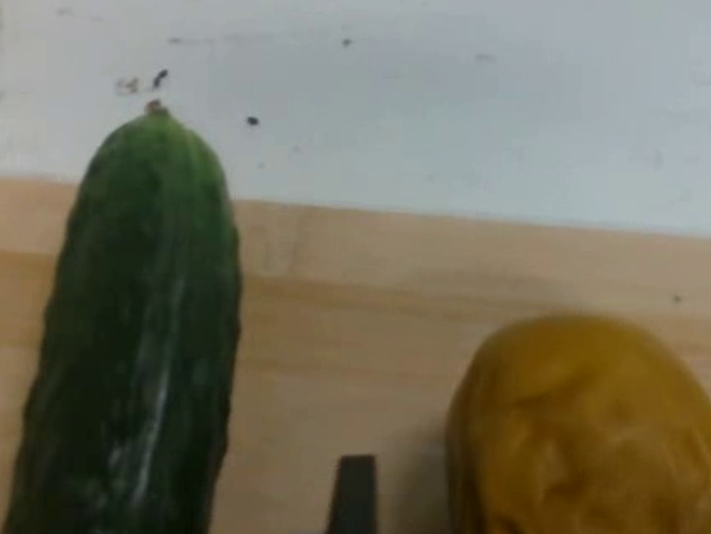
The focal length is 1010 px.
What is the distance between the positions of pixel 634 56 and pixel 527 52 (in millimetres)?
29

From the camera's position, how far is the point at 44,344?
0.693 ft

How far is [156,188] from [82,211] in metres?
0.016

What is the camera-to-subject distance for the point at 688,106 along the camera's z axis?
26.9cm

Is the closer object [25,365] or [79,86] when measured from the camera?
[25,365]

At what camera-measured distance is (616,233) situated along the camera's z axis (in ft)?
0.820

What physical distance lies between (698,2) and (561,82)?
46 mm

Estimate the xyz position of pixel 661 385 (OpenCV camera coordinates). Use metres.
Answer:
(0.055, 0.022, 0.180)

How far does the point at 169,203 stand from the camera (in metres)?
0.214

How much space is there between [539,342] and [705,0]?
14.3 centimetres

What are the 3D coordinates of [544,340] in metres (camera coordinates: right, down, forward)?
(0.036, 0.014, 0.189)

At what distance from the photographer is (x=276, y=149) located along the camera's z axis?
10.88 inches

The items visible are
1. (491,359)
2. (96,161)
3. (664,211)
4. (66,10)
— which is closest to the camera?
(491,359)

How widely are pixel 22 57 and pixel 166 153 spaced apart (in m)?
0.097

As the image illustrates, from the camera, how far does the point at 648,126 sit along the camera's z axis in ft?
0.878

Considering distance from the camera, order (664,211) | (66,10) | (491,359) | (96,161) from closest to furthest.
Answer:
(491,359) → (96,161) → (664,211) → (66,10)

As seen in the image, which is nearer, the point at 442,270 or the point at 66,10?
the point at 442,270

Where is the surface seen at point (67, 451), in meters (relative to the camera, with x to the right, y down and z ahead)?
(-0.054, 0.035, 0.193)

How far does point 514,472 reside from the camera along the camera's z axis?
0.172m

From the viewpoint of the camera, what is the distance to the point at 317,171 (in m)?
0.272

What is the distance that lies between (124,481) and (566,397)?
0.271 feet

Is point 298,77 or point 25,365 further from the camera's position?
point 298,77

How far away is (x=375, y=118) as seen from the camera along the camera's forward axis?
277 mm
